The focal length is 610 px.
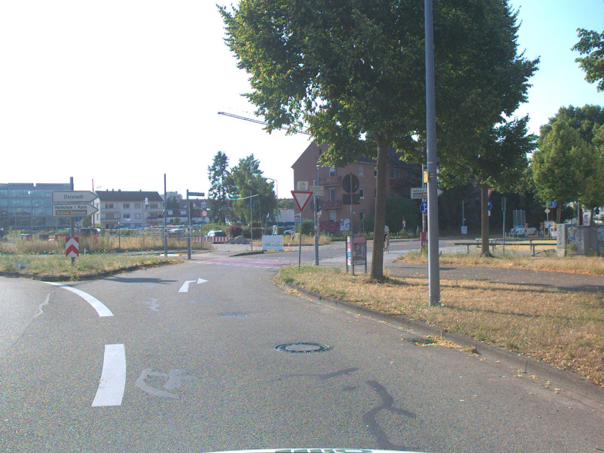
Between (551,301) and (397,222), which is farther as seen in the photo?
(397,222)

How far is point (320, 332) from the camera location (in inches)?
360

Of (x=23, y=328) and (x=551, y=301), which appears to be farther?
(x=551, y=301)

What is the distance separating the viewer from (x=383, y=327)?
956cm

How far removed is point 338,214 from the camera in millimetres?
78112

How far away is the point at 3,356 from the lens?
734cm

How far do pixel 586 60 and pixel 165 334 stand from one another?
22.2ft

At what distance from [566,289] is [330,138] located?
9185mm

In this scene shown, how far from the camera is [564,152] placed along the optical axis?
198 ft

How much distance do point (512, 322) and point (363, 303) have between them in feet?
10.7

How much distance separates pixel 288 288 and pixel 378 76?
604 cm

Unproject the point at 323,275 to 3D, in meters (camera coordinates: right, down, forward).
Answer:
(0.67, 1.46, 19.25)

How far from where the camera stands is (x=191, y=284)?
59.0 feet

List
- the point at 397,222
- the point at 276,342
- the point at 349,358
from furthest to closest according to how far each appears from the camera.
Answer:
the point at 397,222, the point at 276,342, the point at 349,358

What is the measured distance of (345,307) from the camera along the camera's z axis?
39.3 ft

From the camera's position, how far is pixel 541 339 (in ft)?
25.2

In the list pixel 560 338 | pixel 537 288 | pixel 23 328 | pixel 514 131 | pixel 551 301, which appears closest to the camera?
pixel 560 338

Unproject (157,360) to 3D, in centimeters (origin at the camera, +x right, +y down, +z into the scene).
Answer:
(-169, 150, 713)

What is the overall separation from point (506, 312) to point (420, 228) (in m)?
69.4

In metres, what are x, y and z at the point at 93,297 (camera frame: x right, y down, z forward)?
(-4.94, 1.60, 14.35)

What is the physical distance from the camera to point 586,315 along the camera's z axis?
9032 millimetres

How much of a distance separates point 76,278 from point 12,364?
43.0ft

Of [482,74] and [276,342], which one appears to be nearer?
[276,342]
